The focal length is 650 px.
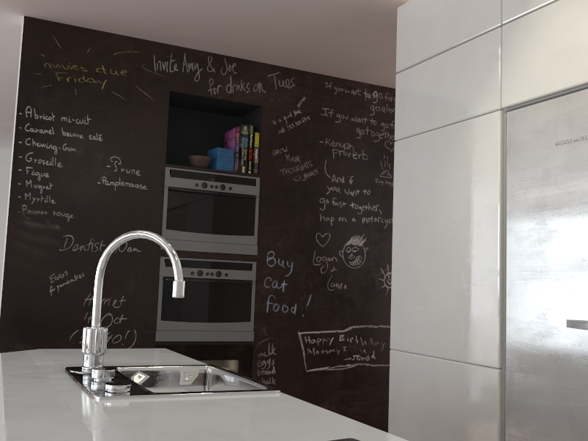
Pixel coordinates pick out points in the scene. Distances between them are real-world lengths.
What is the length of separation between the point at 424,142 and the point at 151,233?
4.56 feet

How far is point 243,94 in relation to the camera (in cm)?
387

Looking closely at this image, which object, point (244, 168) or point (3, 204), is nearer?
point (244, 168)

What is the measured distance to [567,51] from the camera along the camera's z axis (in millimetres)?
2121

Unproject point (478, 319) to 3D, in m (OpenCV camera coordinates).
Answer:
(0.66, 0.36, 2.38)

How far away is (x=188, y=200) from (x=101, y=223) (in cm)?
51

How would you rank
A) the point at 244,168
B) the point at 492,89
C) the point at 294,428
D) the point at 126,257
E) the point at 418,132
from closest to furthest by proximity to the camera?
the point at 294,428
the point at 492,89
the point at 418,132
the point at 126,257
the point at 244,168

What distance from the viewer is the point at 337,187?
413 centimetres

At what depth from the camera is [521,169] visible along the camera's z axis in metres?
2.27

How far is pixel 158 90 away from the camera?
363 centimetres

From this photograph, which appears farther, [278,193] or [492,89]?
[278,193]

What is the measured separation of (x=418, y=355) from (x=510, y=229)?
2.23 ft

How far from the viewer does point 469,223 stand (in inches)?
96.6

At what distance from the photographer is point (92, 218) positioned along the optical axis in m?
3.41

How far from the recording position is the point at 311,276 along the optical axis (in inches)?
157

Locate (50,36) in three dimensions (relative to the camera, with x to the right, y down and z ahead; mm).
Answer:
(-1289, -970, 3377)

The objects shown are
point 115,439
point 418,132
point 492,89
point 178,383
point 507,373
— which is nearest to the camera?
point 115,439

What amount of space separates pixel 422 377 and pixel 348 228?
164 centimetres

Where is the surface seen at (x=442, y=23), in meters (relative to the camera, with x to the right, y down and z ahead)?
(0.61, -0.80, 2.68)

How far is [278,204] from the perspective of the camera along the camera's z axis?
3.93 meters

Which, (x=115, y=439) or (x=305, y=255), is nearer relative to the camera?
(x=115, y=439)

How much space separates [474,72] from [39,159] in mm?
2177

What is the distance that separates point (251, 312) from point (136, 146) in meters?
1.16
